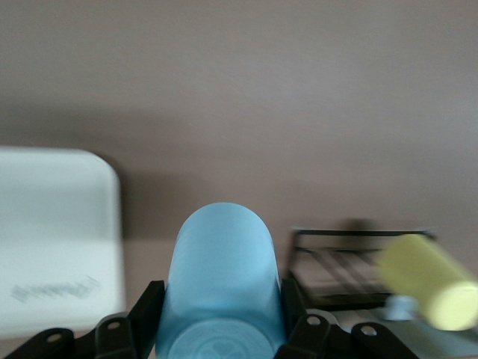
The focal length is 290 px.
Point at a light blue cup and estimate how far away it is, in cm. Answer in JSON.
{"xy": [221, 308], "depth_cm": 11.9}
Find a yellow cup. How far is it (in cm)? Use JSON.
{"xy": [415, 268], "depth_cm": 31.7}
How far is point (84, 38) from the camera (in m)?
0.288
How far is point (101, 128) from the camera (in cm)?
31.4
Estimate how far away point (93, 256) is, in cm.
34.9
